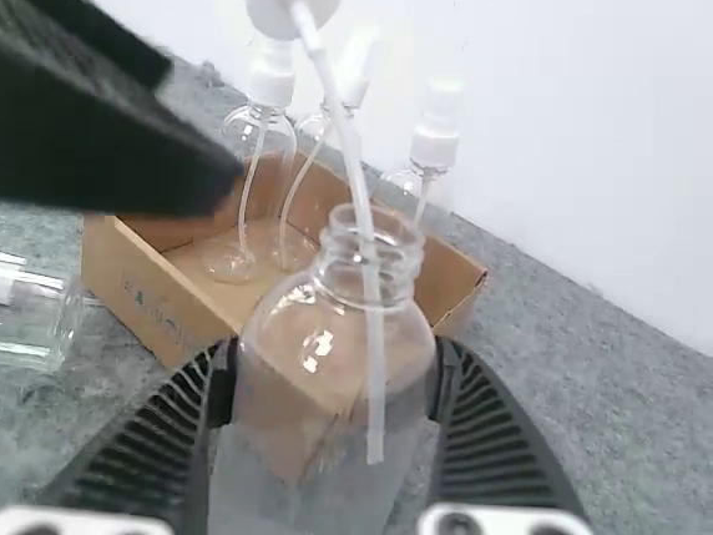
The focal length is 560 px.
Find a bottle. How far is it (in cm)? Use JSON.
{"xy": [293, 472], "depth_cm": 11.8}
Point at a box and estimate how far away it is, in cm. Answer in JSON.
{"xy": [143, 267], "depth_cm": 24.9}
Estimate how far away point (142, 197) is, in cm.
12.9
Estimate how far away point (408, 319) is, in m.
0.12
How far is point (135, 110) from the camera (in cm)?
11.5
